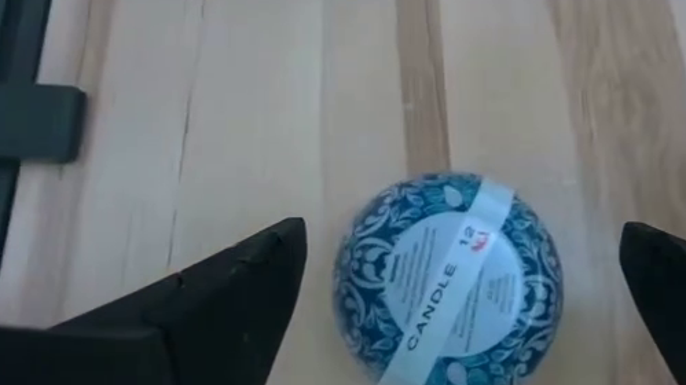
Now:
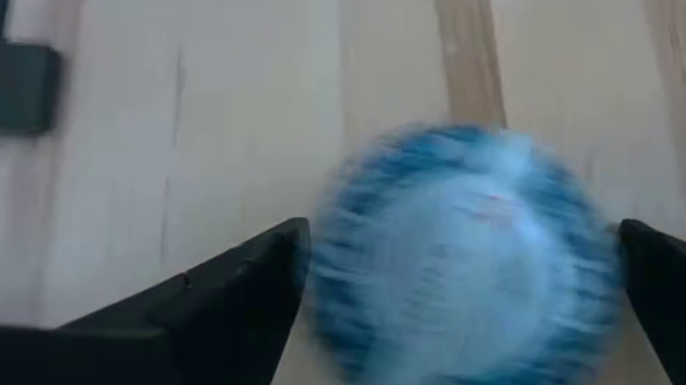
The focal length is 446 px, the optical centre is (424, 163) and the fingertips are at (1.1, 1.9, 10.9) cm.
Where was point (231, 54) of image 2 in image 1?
[231, 103]
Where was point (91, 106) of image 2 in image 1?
[111, 141]
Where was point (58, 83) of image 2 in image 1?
[84, 119]
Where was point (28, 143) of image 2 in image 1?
[55, 171]
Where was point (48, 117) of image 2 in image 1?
[74, 149]
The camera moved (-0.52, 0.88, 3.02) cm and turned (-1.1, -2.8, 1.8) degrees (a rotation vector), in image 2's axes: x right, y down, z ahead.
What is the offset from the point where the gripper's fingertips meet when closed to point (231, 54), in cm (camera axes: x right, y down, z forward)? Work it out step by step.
Match in image 1: (231, 103)
Lens distortion: small
With the camera's turn undone = (231, 103) rotated by (1.1, 2.8, -1.8) degrees = (254, 101)
Parallax in y = 101 - 54 = 47 px
Pixels from centre = 101 - 163 = -62 px
Depth = (focal length * move down - pixels from centre * move ahead) / parallax = (446 * 0.88 - (-62) * 3.02) / 47 = (392.48 - (-187.24)) / 47 = 579.72 / 47 = 12.3 cm
Right of the camera = (x - centre x) * depth / focal length = (231 - 424) * 12.3 / 446 = -5.3 cm
Down from the camera = (y - centre y) * depth / focal length = (54 - 163) * 12.3 / 446 = -3.0 cm
From the fingertips = (right, down, depth) - fingertips = (-5.3, -3.0, 12.3) - (1.1, 1.9, 10.9) = (-6.4, -4.9, 1.4) cm
Is that point where the fingertips would close? no
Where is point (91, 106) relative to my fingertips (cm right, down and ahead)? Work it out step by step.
Match in image 1: (111, 141)
Lens distortion: small
With the camera's turn undone = (111, 141) rotated by (1.1, 2.8, -1.8) degrees = (142, 142)
Parallax in x = 142 - 91 = 51 px
Pixels from centre = 142 - 424 = -282 px
Depth = (focal length * move right - pixels from centre * move ahead) / parallax = (446 * (-0.52) - (-282) * 3.02) / 51 = (-231.92 - (-851.64)) / 51 = 619.72 / 51 = 12.2 cm
Right of the camera = (x - centre x) * depth / focal length = (91 - 424) * 12.2 / 446 = -9.1 cm
Down from the camera = (y - centre y) * depth / focal length = (106 - 163) * 12.2 / 446 = -1.6 cm
From the fingertips = (right, down, depth) - fingertips = (-9.1, -1.6, 12.2) - (1.1, 1.9, 10.9) = (-10.2, -3.5, 1.3) cm
Is that point where the fingertips would close? no
